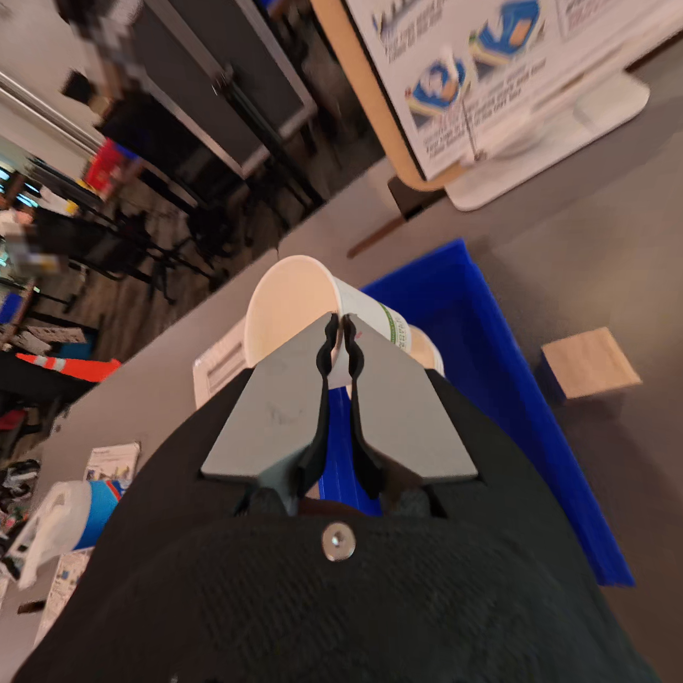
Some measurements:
the white paper cup at <295, 306> camera range ... 17.8 cm
depth at point <219, 36> ... 48.7 cm
camera distance point <94, 332> minus point <118, 231> ... 141.5 cm
the wipes canister at <74, 517>–the white paper cup at <295, 306> distance ... 41.8 cm
the wipes canister at <74, 517> depth ... 35.0 cm
